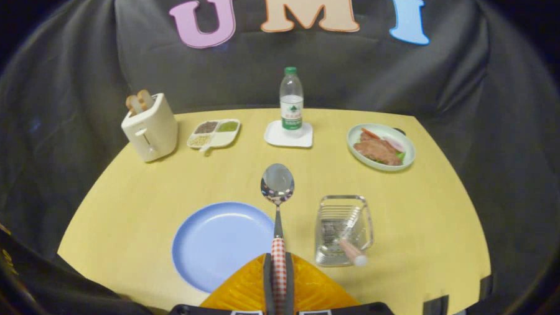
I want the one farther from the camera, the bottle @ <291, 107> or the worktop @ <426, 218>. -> My answer is the bottle.
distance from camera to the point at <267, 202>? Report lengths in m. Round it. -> Looks like 0.42 m.
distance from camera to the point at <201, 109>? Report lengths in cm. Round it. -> The point at <201, 109> sits about 89 cm away.
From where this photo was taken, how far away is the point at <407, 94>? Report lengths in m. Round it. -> It's 0.69 m away.
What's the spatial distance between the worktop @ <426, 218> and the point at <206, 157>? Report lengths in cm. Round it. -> Estimated: 59 cm.
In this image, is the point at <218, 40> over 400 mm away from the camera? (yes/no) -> yes
